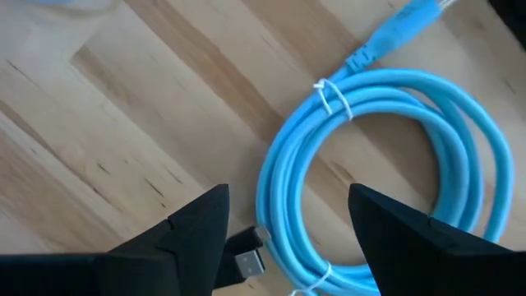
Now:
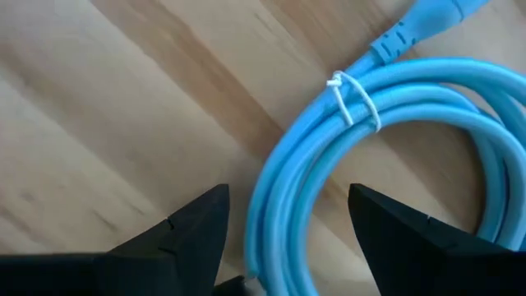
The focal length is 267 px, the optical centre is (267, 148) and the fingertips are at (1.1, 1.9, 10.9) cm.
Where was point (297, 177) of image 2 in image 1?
[294, 153]
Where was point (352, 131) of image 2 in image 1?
[332, 119]
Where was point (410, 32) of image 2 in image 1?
[371, 52]
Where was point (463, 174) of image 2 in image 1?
[421, 157]
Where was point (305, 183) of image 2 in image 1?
[299, 159]
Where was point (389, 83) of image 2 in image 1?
[357, 86]
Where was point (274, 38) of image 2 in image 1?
[278, 55]
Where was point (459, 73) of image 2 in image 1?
[406, 80]
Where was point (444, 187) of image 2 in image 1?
[407, 167]
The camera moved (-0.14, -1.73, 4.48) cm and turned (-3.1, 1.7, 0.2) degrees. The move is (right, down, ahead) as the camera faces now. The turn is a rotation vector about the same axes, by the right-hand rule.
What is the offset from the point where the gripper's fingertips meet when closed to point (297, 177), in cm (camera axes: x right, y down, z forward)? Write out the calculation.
Match in image 1: (294, 153)
Lens distortion: small
Without the rotation = (294, 153) rotated by (3.1, -1.7, -0.2) degrees = (286, 138)
Disparity in y = 138 - 177 = -39 px
Pixels from centre = 138 - 148 = -10 px
Depth = (focal length × move down - pixels from centre × move ahead) / disparity = (267 × (-1.73) - (-10) × 4.48) / (-39) = (-461.91 - (-44.8)) / (-39) = -417.11 / (-39) = 10.7 cm
Right of the camera = (x - centre x) × depth / focal length = (297 - 267) × 10.7 / 267 = 1.2 cm
Down from the camera = (y - centre y) × depth / focal length = (177 - 148) × 10.7 / 267 = 1.2 cm
From the fingertips = (right, down, depth) - fingertips = (1.2, 1.2, 10.7) - (1.1, 1.9, 10.9) = (0.1, -0.7, -0.2) cm
Between the fingers? yes
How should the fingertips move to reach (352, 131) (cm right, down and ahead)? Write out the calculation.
Match in image 1: (332, 119)
Lens distortion: small
Without the rotation = (332, 119) rotated by (3.1, -1.7, -0.2) degrees = (324, 104)
Disparity in x = 324 - 352 = -28 px
Pixels from centre = 324 - 267 = 57 px
Depth = (focal length × move right - pixels from centre × move ahead) / disparity = (267 × (-0.14) - 57 × 4.48) / (-28) = (-37.38 - 255.36) / (-28) = -292.74 / (-28) = 10.5 cm
Right of the camera = (x - centre x) × depth / focal length = (352 - 267) × 10.5 / 267 = 3.3 cm
Down from the camera = (y - centre y) × depth / focal length = (131 - 148) × 10.5 / 267 = -0.7 cm
From the fingertips = (right, down, depth) - fingertips = (3.3, -0.7, 10.5) - (1.1, 1.9, 10.9) = (2.2, -2.6, -0.4) cm
Between the fingers? no
